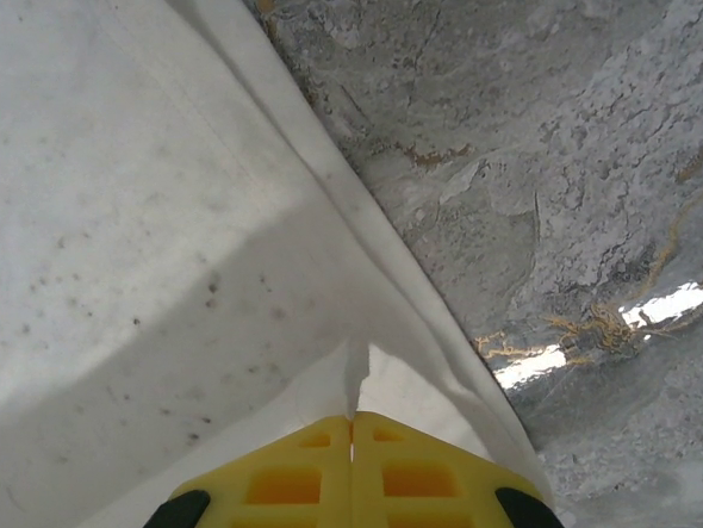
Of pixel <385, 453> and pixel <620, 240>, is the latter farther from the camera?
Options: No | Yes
Yes
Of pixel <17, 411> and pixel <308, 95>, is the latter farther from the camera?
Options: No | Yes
No
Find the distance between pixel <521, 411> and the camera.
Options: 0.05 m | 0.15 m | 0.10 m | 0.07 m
0.15 m
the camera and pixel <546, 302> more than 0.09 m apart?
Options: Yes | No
Yes
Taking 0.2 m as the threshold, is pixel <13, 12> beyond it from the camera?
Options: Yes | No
No
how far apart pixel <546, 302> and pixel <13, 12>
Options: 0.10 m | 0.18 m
0.18 m
